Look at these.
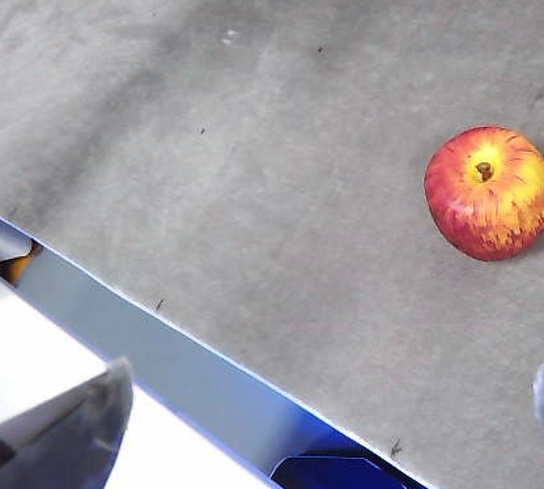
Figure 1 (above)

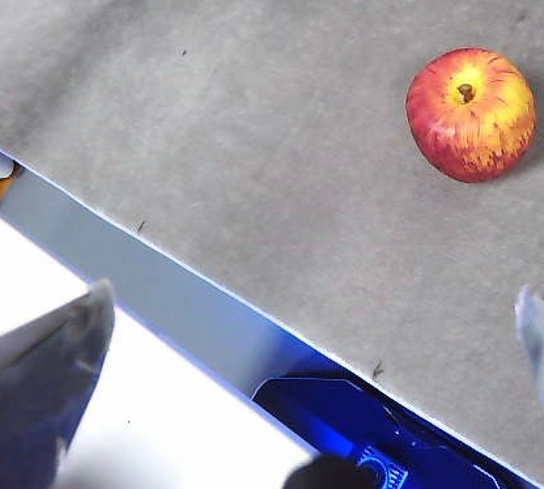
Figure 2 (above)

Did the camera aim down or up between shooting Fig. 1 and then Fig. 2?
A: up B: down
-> B: down
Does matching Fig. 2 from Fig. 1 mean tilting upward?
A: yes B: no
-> B: no
